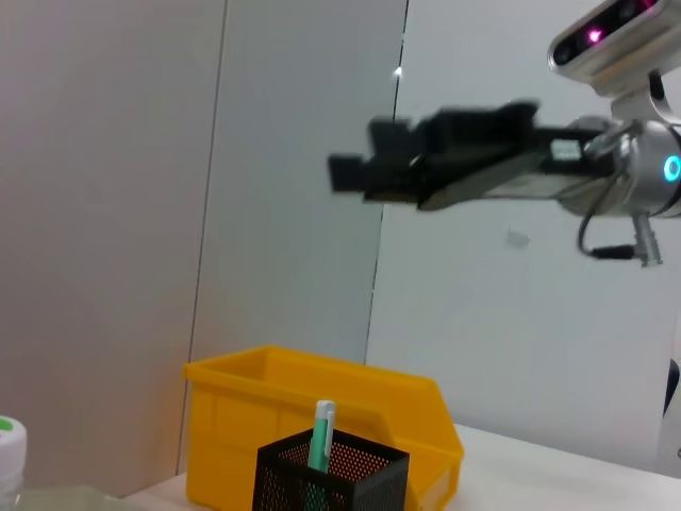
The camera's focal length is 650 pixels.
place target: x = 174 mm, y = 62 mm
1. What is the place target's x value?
174 mm
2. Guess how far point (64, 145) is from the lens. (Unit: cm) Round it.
about 46 centimeters
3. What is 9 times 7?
63
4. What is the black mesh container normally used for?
Holding pens and pencils
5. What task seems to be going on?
A robot arm seems to be handling or sorting items on a table.
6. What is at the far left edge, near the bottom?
A bottle with a white cap
